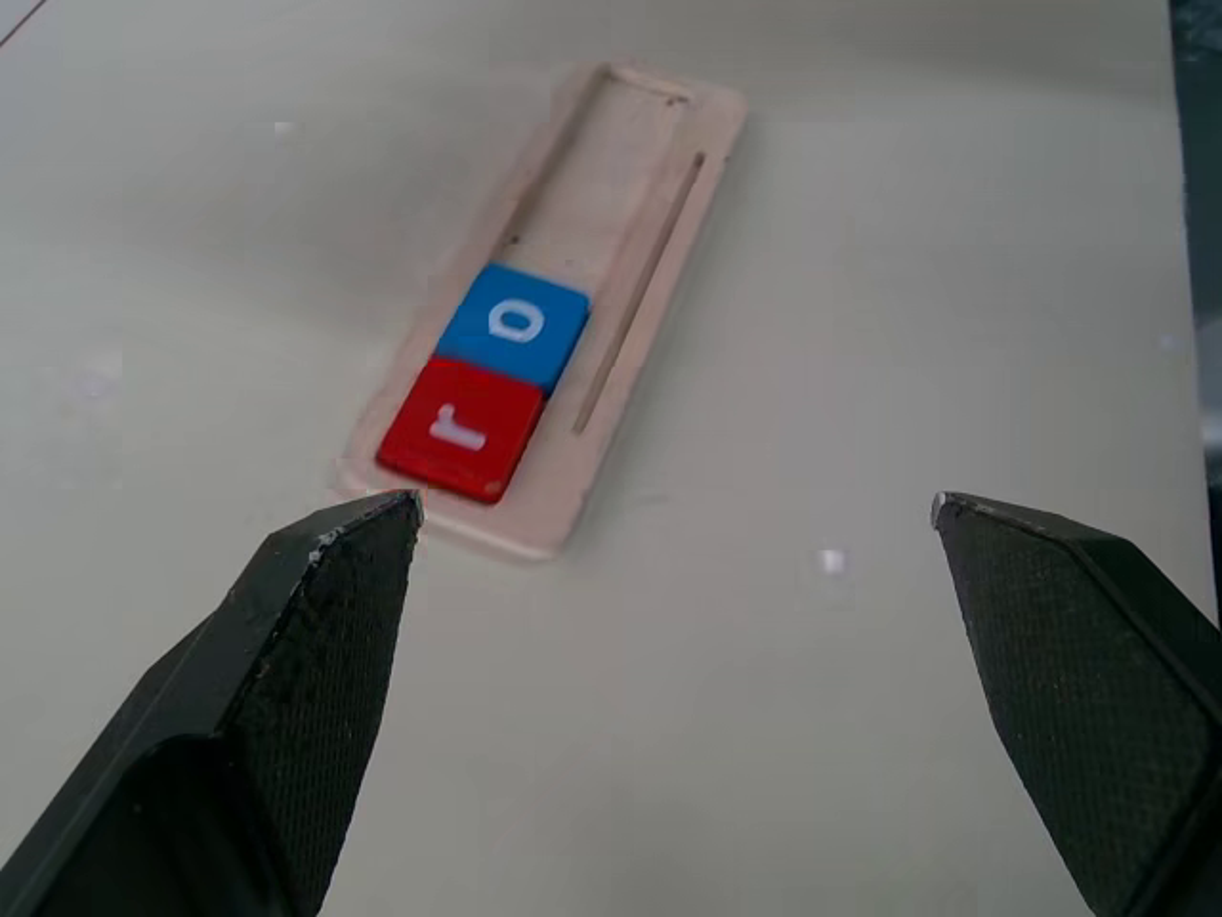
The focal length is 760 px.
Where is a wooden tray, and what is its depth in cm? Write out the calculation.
Position in the image: (600, 209)
Endpoints: (455, 258), (652, 342)
Size in pixels = sqrt((652 - 455)^2 + (342 - 258)^2) = 214 px
Real size: about 5.8 cm
Depth = focal length * real size / size in pixels = 760 * 5.8 / 214 = 20.6 cm
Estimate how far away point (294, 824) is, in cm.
6.5
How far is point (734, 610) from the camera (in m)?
0.172
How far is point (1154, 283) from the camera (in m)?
0.224
